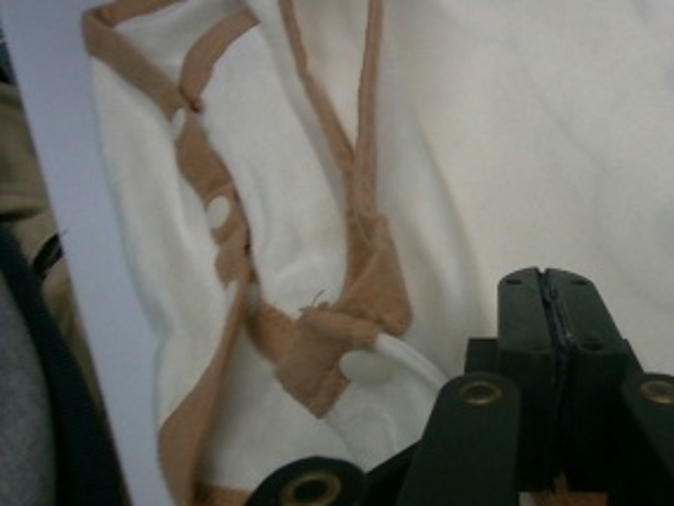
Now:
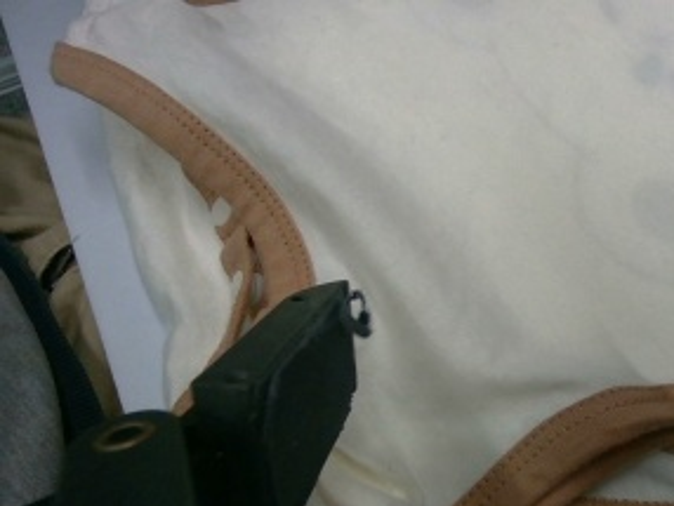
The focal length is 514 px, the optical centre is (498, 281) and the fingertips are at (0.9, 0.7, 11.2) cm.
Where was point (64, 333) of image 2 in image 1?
[57, 324]
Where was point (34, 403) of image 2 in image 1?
[22, 401]
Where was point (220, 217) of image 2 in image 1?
[217, 219]
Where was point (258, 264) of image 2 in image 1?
[253, 274]
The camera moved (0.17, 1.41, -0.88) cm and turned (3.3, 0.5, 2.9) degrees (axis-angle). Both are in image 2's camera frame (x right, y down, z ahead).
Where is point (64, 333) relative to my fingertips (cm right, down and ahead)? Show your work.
In image 1: (57, 324)
Lens distortion: small
With the camera's turn undone = (57, 324) rotated by (-3.3, -0.5, -2.9) degrees = (49, 377)
Shift in y = 377 - 333 = 44 px
Pixels from centre = 377 - 281 = 96 px
Depth = (focal length * move down - pixels from centre * move ahead) / shift = (514 * 1.41 - 96 * (-0.88)) / 44 = (724.74 - (-84.48)) / 44 = 809.22 / 44 = 18.4 cm
Right of the camera ≈ -15.7 cm
Down from the camera ≈ 1.9 cm
Offset = (right, down, depth) - fingertips = (-15.7, 1.9, 18.4) - (0.9, 0.7, 11.2) = (-16.6, 1.2, 7.2) cm
Between the fingers? no
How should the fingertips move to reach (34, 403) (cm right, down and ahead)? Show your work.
In image 1: (22, 401)
Lens distortion: small
With the camera's turn undone = (22, 401) rotated by (-3.3, -0.5, -2.9) degrees = (13, 459)
Shift in y = 459 - 403 = 56 px
Pixels from centre = 459 - 281 = 178 px
Depth = (focal length * move down - pixels from centre * move ahead) / shift = (514 * 1.41 - 178 * (-0.88)) / 56 = (724.74 - (-156.64)) / 56 = 881.38 / 56 = 15.7 cm
Right of the camera = (x - centre x) * depth / focal length = (34 - 498) * 15.7 / 514 = -14.2 cm
Down from the camera = (y - centre y) * depth / focal length = (403 - 281) * 15.7 / 514 = 3.7 cm
Offset = (right, down, depth) - fingertips = (-14.2, 3.7, 15.7) - (0.9, 0.7, 11.2) = (-15.1, 3.0, 4.5) cm
Between the fingers? no
